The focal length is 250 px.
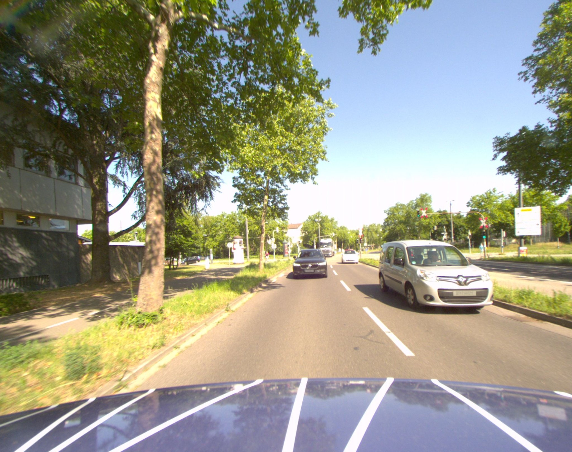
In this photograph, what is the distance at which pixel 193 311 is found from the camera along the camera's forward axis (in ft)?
21.5

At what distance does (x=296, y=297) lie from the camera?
29.2ft

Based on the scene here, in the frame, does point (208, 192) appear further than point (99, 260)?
Yes

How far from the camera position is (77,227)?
15804mm

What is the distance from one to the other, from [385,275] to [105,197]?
11512 mm

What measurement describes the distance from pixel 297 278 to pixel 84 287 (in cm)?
1045

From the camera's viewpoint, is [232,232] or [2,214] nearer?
[2,214]

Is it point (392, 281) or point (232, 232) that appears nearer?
point (392, 281)

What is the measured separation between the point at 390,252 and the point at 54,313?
1049cm

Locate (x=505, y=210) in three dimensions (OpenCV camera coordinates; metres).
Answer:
(47.03, -3.22, 50.96)

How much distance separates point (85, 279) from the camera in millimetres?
15781

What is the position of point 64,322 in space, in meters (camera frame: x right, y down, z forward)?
(-5.77, 2.56, 6.95)

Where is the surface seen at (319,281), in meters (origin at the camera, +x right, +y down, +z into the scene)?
(1.90, 3.07, 13.57)

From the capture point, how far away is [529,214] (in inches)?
872

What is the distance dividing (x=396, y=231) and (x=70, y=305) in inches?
3038

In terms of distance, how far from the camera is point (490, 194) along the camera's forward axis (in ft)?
170

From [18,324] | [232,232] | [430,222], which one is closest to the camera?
[18,324]

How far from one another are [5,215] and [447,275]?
1784 centimetres

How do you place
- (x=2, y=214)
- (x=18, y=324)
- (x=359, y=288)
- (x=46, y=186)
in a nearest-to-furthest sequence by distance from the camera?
(x=18, y=324)
(x=359, y=288)
(x=2, y=214)
(x=46, y=186)

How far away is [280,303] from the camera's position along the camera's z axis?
790cm

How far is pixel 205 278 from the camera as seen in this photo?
681 inches

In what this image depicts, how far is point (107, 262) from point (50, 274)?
9.65 feet

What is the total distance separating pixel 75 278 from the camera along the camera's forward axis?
49.7 feet
